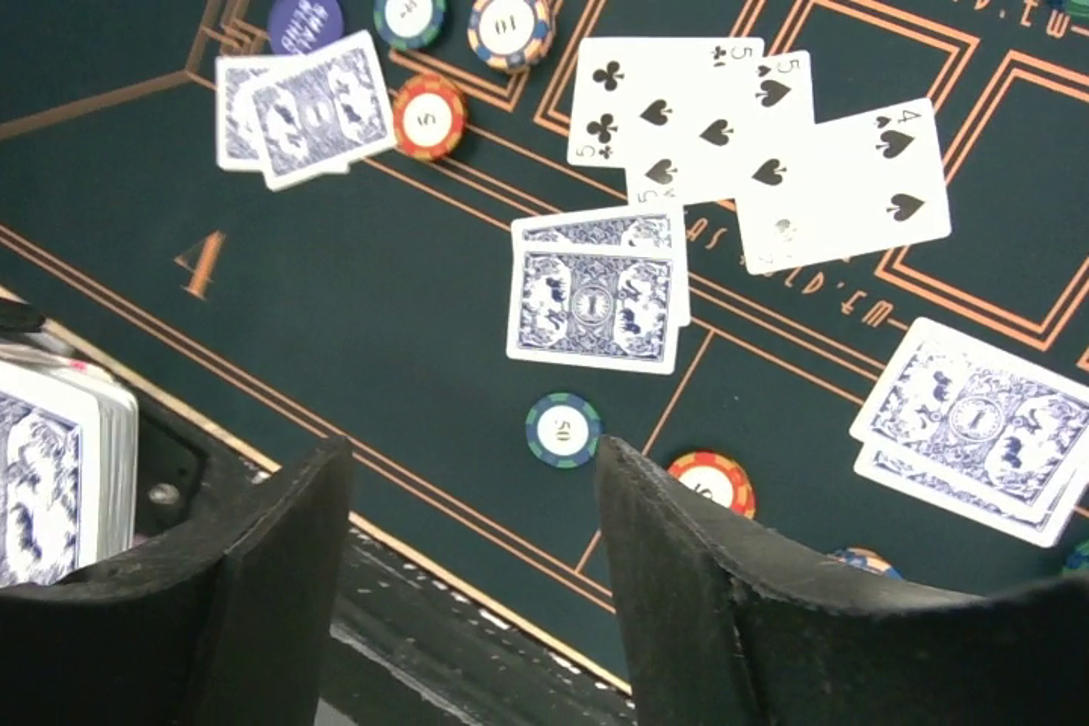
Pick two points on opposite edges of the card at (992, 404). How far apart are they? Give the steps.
Actual size ≈ 6.4 cm
Edge pixels: (956, 487), (1014, 357)
Size in the image = √((1014 - 956)² + (487 - 357)²) = 142 px
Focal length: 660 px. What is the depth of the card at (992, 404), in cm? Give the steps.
Depth = focal length × actual size / size in the image = 660 × 6.4 / 142 = 29.7 cm
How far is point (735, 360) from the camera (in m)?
0.327
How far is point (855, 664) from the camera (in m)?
0.050
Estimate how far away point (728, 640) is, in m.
0.074
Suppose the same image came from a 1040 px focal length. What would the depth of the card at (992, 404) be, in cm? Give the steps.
Depth = focal length × actual size / size in the image = 1040 × 6.4 / 142 = 46.9 cm
